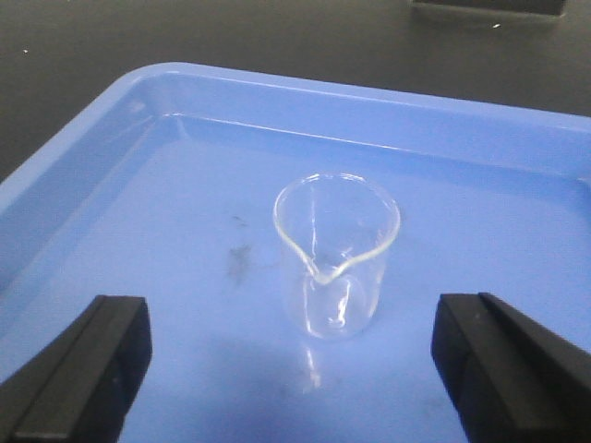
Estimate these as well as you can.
Q: Kindly provide the distance between the point at (131, 256) and the blue plastic tray located at (139, 240). Use cm. Answer in JSON.
A: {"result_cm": 1.1}
Q: depth of the point at (263, 68)
Use cm. Answer in JSON.
A: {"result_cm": 38.6}
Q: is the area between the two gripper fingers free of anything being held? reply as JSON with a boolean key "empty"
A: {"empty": true}
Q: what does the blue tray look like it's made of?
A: It looks like it's made of plastic.
Q: How far back from the lens is the point at (131, 256), in cm? Answer in JSON.
A: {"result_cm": 24.4}
Q: How far is the blue plastic tray located at (139, 240) from me, looking through this camera, in cm? Answer in JSON.
A: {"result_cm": 25.2}
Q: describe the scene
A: A clear beaker with a pouring spout stands upright in a blue tray on a dark surface. Two black gripper fingers come in from the lower left and lower right, one on each side of the view. Part of another dark object is visible at the top right, beyond the tray.
